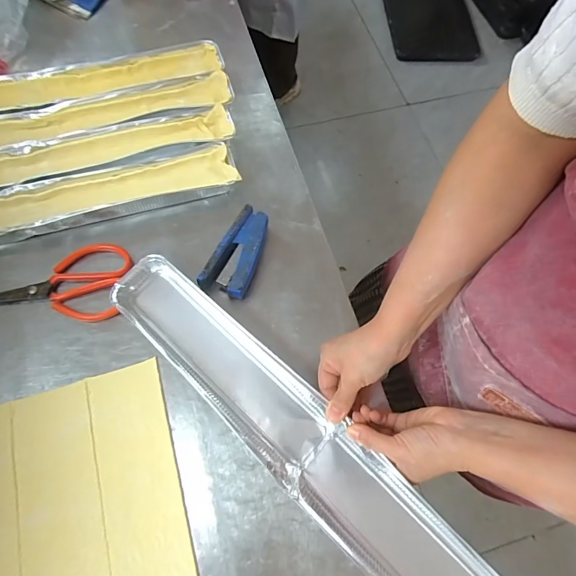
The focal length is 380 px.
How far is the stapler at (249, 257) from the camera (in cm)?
48.7
